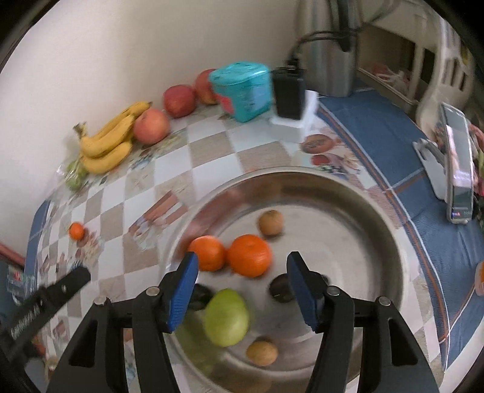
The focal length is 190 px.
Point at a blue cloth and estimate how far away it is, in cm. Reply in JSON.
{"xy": [380, 134], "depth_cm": 22.2}
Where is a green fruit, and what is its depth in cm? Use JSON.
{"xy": [226, 324], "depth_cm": 12.9}
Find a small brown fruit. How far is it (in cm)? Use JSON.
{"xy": [271, 221], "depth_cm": 17.7}
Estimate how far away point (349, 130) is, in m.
0.237
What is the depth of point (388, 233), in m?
0.132
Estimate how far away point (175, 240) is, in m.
0.179
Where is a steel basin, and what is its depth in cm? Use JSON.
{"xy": [338, 229], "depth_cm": 17.4}
